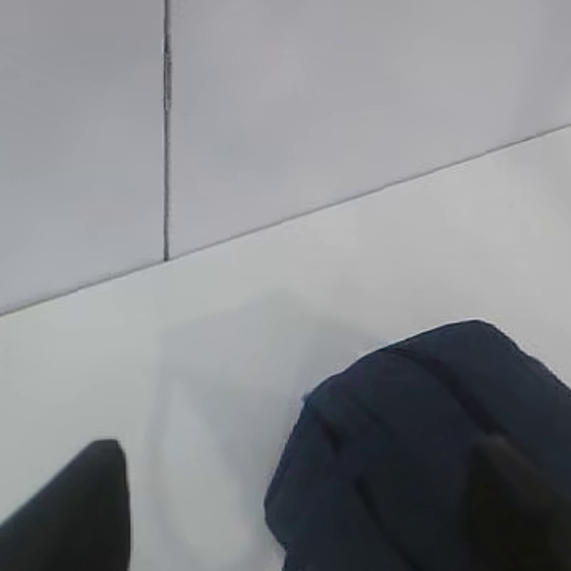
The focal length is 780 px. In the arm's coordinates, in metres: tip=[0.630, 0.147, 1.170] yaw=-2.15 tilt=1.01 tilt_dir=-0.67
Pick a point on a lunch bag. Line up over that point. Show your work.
Lunch bag: pixel (409, 458)
Going straight down, the gripper lands: below the image
Error right in the image: about 0.099 m
Error up in the image: about 0.123 m
Image right, in the arm's axes = (cos(yaw), sin(yaw)) = (cos(-2.15), sin(-2.15)) = (-0.547, -0.837)
Image up, in the arm's axes = (-sin(yaw), cos(yaw)) = (0.837, -0.547)
Move = error right * image right + error up * image up = 0.099 * (-0.547, -0.837) + 0.123 * (0.837, -0.547) = (0.049, -0.150) m
New position = tip + move = (0.630, 0.147) + (0.049, -0.150) = (0.679, -0.003) m
Distance to move = sqrt(0.049^2 + (-0.150)^2) = 0.158 m
Lined up before moving (within 0.02 m)? 0.158 >= 0.02, so no
